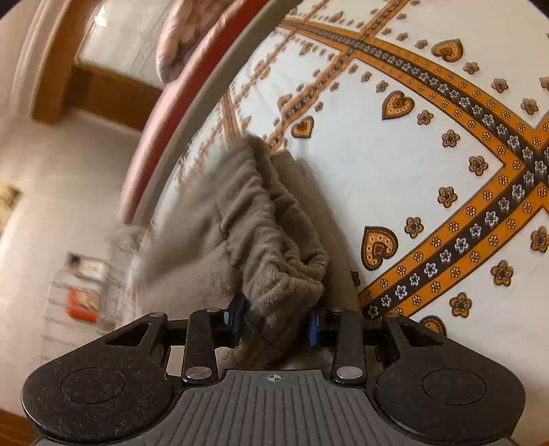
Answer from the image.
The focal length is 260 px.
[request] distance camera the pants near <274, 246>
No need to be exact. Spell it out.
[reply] thirteen centimetres
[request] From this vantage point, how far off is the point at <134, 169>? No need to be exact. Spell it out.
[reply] one hundred forty-two centimetres
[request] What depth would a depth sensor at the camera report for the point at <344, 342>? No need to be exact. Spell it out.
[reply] seven centimetres
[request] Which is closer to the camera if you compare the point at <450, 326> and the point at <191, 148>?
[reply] the point at <450, 326>
